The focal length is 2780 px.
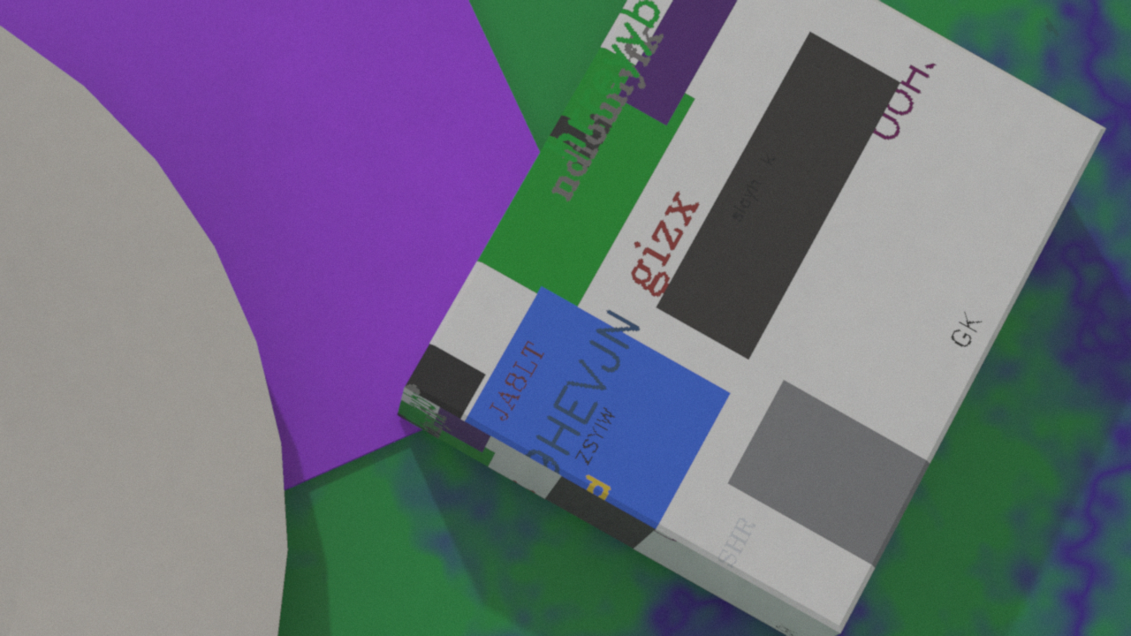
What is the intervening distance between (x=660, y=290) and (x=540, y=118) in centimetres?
4.8

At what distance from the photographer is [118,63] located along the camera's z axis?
17.68 inches

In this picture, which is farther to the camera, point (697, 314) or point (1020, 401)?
point (1020, 401)

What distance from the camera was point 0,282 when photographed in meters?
0.432

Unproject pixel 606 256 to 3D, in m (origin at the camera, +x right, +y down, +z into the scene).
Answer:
(0.006, -0.009, 0.422)

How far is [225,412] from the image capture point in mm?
426

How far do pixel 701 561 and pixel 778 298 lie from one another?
4.2 cm

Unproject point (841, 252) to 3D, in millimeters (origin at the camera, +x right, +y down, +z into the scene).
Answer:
(42, -10, 425)

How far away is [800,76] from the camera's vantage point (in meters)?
0.430

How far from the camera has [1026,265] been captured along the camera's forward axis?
42.8 cm

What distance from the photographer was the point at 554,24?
1.507 ft

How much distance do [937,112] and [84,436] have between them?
0.463 ft

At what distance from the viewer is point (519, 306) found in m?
0.419

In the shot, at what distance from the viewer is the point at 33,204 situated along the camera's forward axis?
0.431 meters

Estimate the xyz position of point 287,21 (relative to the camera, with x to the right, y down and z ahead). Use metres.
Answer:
(-0.045, -0.048, 0.453)

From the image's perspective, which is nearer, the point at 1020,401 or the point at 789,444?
the point at 789,444

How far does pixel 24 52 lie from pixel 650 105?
9.8 centimetres

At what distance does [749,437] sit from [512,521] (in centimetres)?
4.6

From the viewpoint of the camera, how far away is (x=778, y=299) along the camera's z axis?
16.65 inches

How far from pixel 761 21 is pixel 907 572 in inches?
3.62
